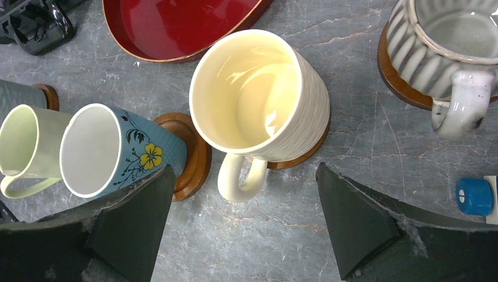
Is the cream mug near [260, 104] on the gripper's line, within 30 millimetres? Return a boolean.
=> false
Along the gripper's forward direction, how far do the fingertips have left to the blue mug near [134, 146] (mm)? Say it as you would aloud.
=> forty-nine millimetres
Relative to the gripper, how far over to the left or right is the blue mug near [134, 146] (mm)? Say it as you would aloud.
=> ninety-three millimetres to the left
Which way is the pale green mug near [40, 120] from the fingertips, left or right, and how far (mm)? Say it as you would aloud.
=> two hundred thirty-two millimetres to the left
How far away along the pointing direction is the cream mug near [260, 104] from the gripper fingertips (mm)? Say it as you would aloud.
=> one hundred twelve millimetres
